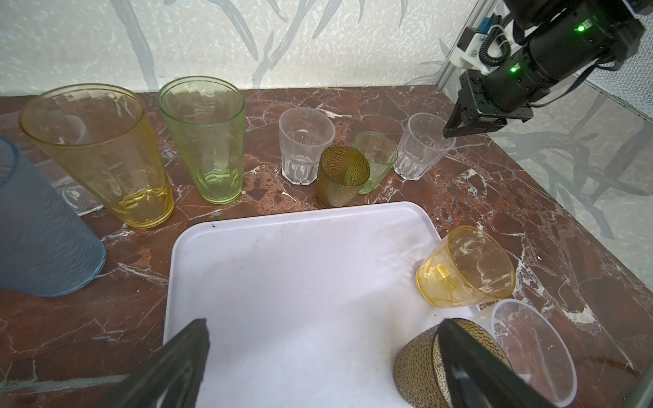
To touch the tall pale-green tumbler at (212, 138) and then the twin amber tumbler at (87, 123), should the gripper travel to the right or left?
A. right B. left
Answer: B
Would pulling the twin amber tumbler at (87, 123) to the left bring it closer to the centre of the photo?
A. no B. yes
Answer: A
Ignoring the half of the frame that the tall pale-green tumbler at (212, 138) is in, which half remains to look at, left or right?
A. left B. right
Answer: B
